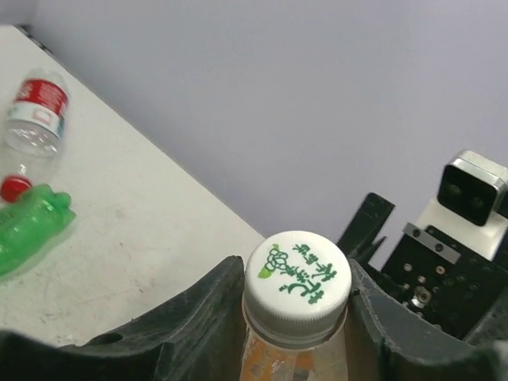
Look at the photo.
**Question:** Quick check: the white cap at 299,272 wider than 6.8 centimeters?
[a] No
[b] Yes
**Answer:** a

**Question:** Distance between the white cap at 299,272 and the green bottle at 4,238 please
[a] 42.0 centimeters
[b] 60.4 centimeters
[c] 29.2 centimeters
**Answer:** a

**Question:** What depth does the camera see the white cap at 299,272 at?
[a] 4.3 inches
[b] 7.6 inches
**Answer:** a

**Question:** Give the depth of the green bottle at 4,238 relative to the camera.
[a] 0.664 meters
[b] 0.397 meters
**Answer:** b

